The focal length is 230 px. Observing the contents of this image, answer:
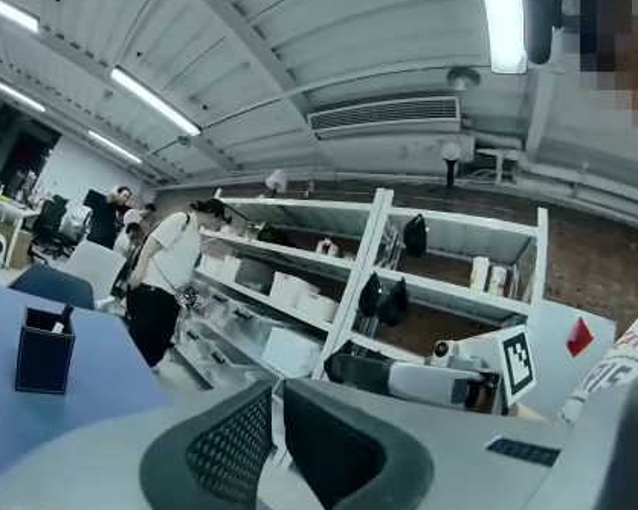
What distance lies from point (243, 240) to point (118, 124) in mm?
4008

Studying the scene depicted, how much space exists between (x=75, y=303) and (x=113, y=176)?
5.656 metres

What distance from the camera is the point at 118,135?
326.0 cm

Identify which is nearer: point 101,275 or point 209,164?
point 101,275

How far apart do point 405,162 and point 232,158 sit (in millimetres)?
2836

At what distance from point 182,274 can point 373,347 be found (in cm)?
133.3

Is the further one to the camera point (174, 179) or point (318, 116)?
point (174, 179)

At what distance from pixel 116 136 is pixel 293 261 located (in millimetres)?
4595

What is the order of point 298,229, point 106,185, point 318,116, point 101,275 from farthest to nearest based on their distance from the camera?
point 106,185
point 298,229
point 318,116
point 101,275

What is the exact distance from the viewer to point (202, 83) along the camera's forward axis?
6.604ft

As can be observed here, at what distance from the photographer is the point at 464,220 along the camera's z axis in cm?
127.6

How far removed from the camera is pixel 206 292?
1965 millimetres

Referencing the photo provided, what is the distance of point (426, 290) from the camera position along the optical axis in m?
1.345

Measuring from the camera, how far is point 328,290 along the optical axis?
2158mm

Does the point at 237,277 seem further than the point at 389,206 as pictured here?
Yes

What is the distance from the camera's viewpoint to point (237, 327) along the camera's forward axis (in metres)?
1.653

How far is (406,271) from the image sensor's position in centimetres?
195.6

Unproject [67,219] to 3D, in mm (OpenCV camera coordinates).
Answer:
(-4709, -789, 2803)

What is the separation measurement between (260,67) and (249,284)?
183.8cm

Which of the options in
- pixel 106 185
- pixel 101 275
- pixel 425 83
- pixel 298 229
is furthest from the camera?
pixel 106 185

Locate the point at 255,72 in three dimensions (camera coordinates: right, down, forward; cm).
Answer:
(-52.2, -174.4, 181.6)

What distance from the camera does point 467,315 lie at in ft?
5.219

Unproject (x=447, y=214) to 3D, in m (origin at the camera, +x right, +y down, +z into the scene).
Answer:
(0.775, -0.243, 1.335)
